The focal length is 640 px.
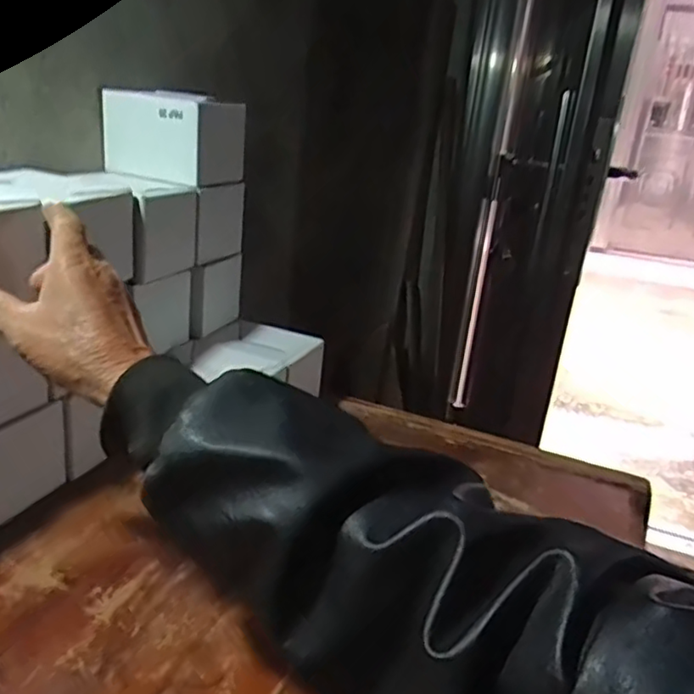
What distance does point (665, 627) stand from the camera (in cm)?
23.9

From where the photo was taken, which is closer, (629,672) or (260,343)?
(629,672)

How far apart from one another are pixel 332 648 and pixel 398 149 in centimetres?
124.9

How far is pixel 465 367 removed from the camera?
1.914 m

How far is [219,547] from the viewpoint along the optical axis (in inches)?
13.36

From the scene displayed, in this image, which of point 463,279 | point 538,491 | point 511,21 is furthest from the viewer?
point 463,279

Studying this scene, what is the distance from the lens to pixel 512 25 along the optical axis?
1.467m

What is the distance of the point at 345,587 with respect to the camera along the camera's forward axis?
31.8 cm

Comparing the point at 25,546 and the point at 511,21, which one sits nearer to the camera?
the point at 25,546

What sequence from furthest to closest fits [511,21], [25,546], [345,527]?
[511,21] → [25,546] → [345,527]

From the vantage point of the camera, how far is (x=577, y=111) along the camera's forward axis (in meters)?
0.914

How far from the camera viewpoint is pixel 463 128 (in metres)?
1.574

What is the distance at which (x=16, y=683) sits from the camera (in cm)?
37.9

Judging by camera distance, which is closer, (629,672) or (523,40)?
(629,672)

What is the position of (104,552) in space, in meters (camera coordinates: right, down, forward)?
(-0.186, 0.158, 0.489)

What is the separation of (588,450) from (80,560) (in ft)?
8.467

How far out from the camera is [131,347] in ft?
1.276

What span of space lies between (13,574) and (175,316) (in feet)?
0.970

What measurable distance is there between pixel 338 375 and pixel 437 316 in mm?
400

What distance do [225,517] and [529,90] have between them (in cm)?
143.8

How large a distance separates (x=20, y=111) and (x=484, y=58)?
4.047ft

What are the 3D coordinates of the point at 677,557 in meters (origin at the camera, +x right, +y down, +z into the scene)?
(1.011, 0.645, 1.954)

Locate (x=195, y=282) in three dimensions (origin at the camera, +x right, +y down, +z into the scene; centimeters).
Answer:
(-16.1, -6.8, 67.8)
